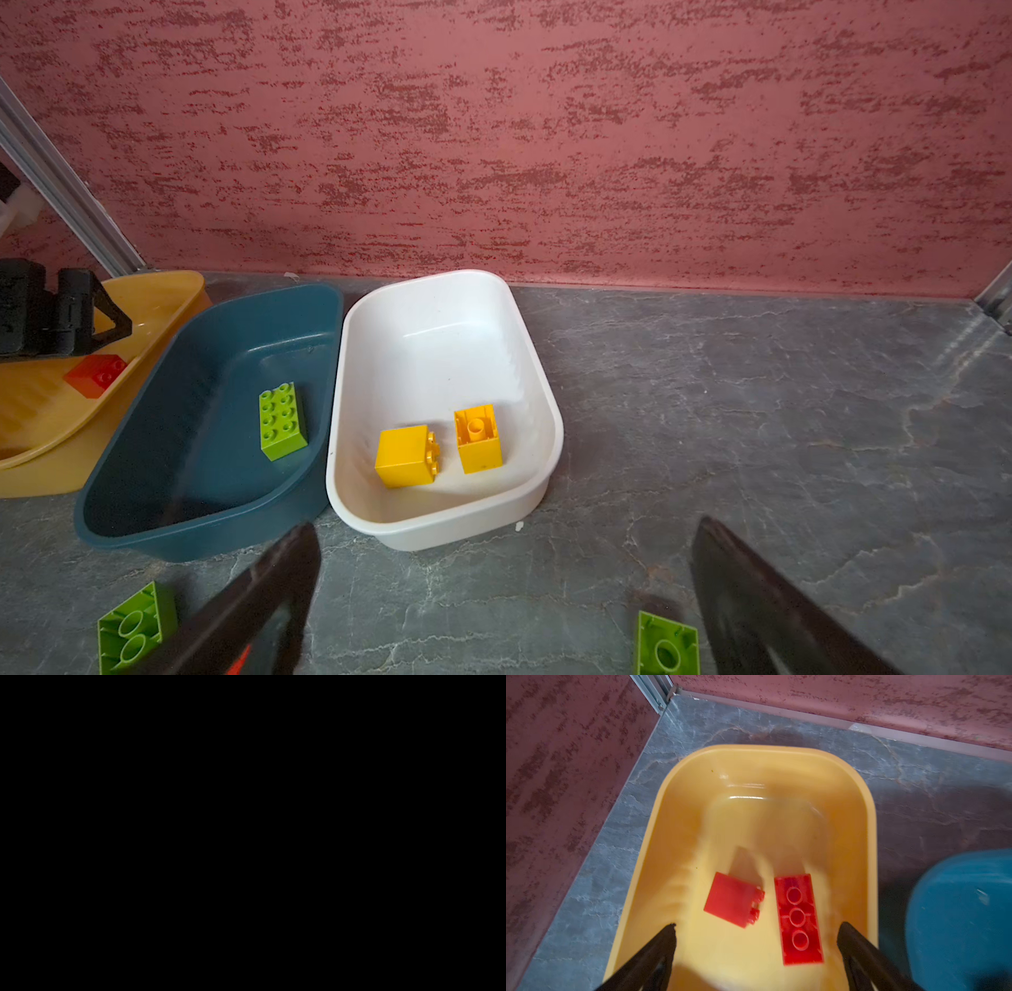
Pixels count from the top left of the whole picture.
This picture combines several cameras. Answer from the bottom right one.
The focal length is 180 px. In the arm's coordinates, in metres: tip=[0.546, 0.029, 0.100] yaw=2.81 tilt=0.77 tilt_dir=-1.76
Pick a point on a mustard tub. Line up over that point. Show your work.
Mustard tub: at (769, 749)
Going straight down, the gripper lands at: (767, 914)
Offset right in the image ≈ 0.010 m
Offset up in the image ≈ 0.122 m
Image right, in the arm's axes = (cos(yaw), sin(yaw)) = (cos(2.81), sin(2.81)) = (-0.946, 0.326)
Image up, in the arm's axes = (-sin(yaw), cos(yaw)) = (-0.326, -0.946)
Move = offset right * image right + offset up * image up = 0.010 * (-0.946, 0.326) + 0.122 * (-0.326, -0.946) = (-0.049, -0.112) m
New position = tip + move = (0.546, 0.029) + (-0.049, -0.112) = (0.497, -0.083) m
Length of the move = sqrt((-0.049)^2 + (-0.112)^2) = 0.122 m
Already lined up (within 0.02 m)? 0.122 >= 0.02, so no
